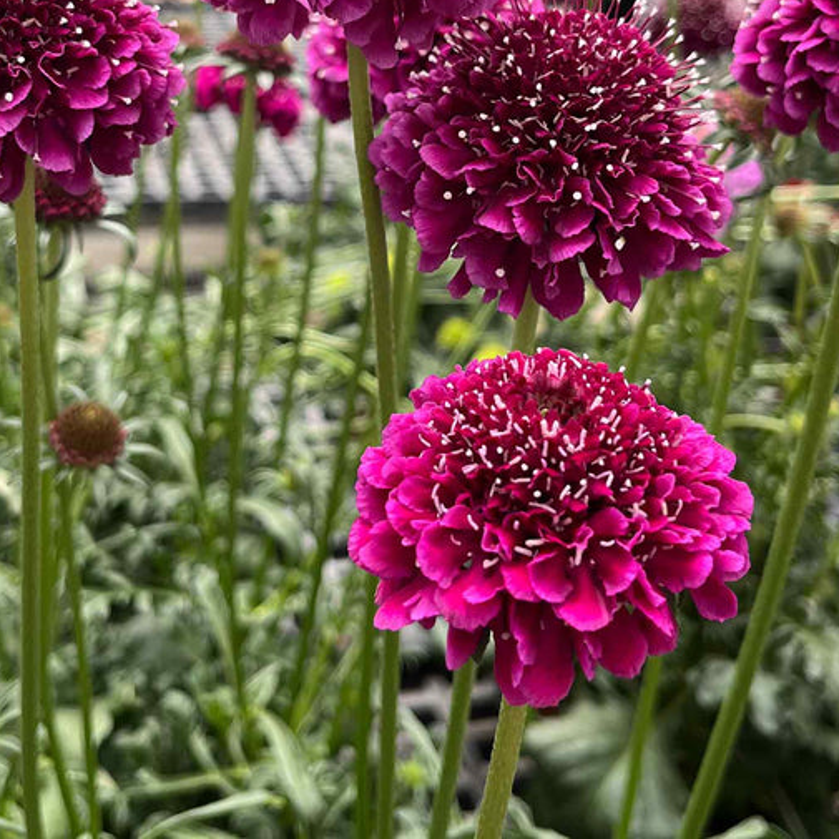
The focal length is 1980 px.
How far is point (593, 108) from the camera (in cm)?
35.4
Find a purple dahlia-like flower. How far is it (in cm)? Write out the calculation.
Pixel: (549, 520)
Endpoints: (359, 494), (745, 547)
Apparent span = √((745 − 359)² + (547 − 494)²) = 390 px
Actual span ≈ 6.1 cm
Distance from the camera = focal length × actual span / apparent span = 1980 × 6.1 / 390 = 31.0 cm
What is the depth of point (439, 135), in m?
0.351
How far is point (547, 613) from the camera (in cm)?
30.9
